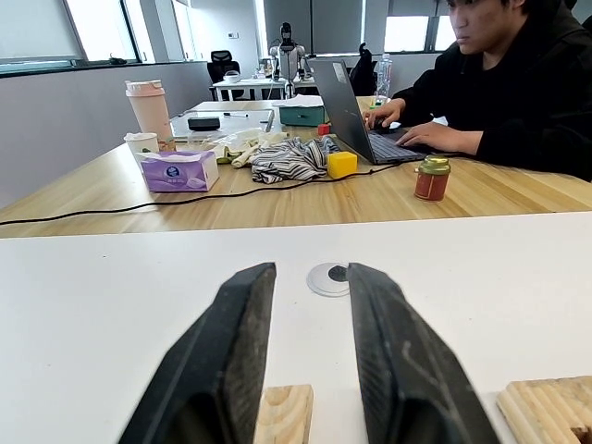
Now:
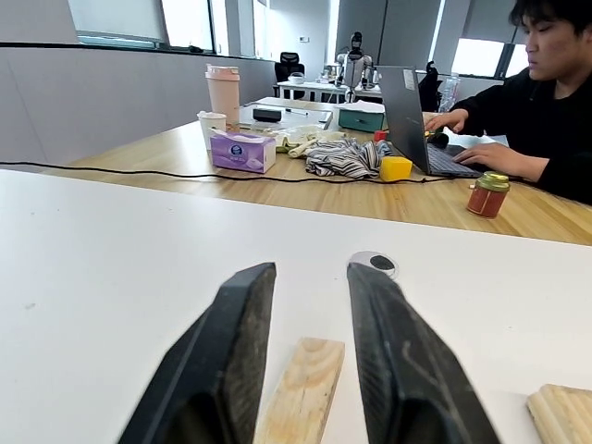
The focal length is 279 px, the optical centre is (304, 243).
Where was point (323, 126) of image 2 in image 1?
[265, 127]
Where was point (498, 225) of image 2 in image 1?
[446, 207]
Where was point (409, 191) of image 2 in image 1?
[358, 186]
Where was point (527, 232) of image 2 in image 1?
[473, 209]
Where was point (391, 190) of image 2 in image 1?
[341, 187]
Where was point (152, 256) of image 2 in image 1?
[87, 319]
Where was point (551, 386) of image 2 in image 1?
[516, 383]
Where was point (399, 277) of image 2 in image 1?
hidden
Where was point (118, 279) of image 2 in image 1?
[51, 357]
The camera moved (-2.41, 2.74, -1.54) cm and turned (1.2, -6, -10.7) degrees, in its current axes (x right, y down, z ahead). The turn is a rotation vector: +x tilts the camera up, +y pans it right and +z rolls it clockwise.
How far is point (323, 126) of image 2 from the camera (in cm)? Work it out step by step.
Same point in image 1: (265, 127)
Lens distortion: small
Without the rotation = (265, 127) rotated by (-1.2, 6, 10.7) degrees = (316, 132)
Parallax in x = 316 − 323 = -7 px, too small to triangulate
Depth ≈ 96.1 cm
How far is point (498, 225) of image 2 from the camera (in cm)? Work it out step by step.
Same point in image 1: (446, 207)
Lens distortion: small
Without the rotation = (446, 207) rotated by (-1.2, 6, 10.7) degrees = (489, 242)
Parallax in y = 242 − 225 = 17 px
Pixels from centre = 242 − 243 = -1 px
Depth = (focal length × move down − pixels from centre × move ahead) ÷ parallax = (279 × 2.74 − (-1) × (-1.54)) ÷ 17 = (764.46 − 1.54) ÷ 17 = 762.92 ÷ 17 = 44.9 cm
